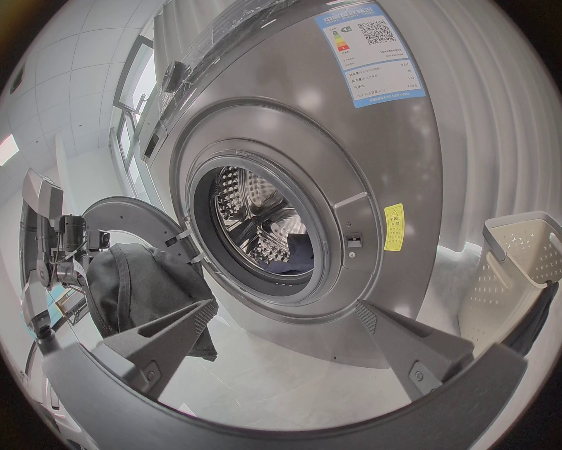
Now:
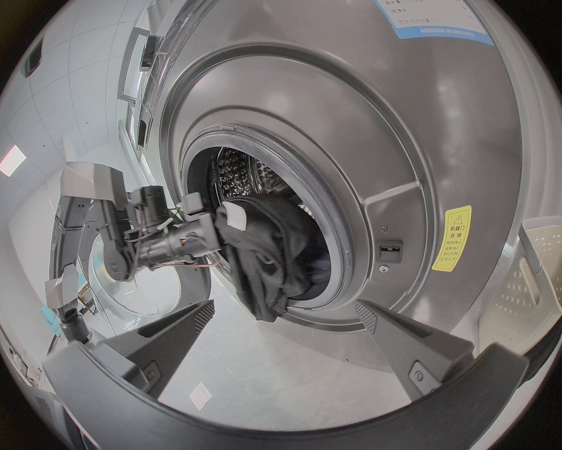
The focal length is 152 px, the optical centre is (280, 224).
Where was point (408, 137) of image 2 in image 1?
[357, 165]
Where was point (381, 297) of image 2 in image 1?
[356, 281]
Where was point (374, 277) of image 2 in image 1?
[346, 262]
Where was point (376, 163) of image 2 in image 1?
[339, 181]
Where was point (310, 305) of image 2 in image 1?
[298, 298]
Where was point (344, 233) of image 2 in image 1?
[321, 229]
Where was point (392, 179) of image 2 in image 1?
[349, 190]
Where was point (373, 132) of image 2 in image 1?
[336, 163]
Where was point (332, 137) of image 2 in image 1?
[313, 165]
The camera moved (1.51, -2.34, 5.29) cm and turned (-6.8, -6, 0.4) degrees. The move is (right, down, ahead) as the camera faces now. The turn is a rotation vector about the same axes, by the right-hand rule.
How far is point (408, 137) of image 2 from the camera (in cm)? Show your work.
Same point in image 1: (357, 165)
Lens distortion: too large to triangulate
Depth ≈ 6.0 cm
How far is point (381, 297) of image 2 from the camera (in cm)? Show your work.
Same point in image 1: (356, 281)
Lens distortion: too large to triangulate
Depth ≈ 13.4 cm
